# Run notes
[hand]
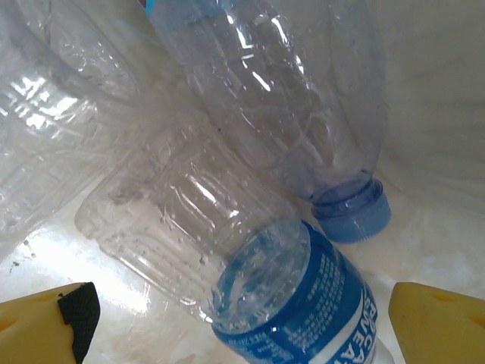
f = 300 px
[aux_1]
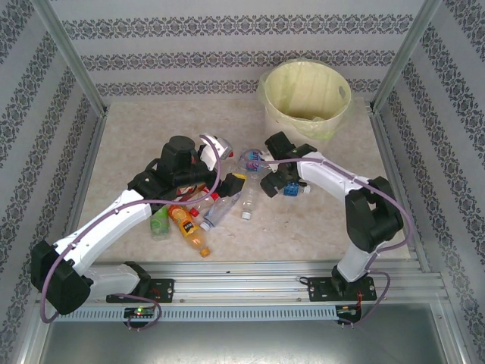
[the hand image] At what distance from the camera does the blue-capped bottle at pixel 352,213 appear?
About 4.8 in.
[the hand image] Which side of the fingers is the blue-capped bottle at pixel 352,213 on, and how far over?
Right 1.8 in.
